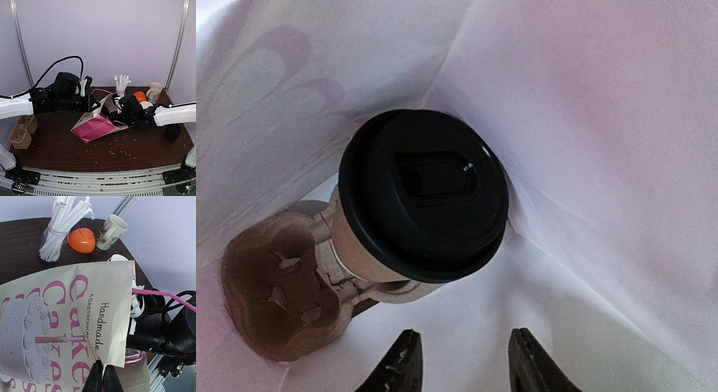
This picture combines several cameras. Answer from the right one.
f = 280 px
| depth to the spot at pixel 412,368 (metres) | 0.073 |
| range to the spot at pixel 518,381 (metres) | 0.077 |
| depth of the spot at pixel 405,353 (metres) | 0.072 |
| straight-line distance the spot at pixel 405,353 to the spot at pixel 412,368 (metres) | 0.006 |
